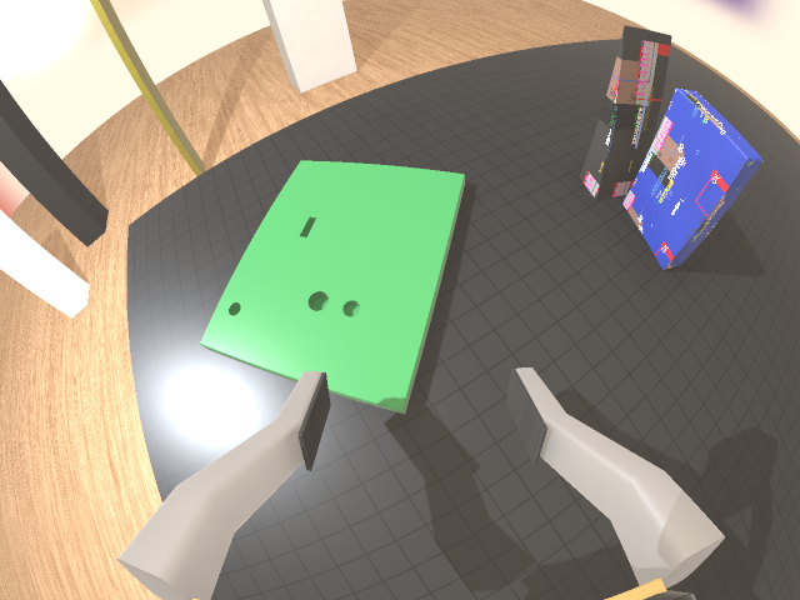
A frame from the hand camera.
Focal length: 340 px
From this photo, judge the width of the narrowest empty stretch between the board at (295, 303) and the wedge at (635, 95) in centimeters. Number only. 8.7
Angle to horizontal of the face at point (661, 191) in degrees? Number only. 90
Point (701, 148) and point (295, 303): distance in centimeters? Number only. 23.1
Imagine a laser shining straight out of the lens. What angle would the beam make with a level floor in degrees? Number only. 62
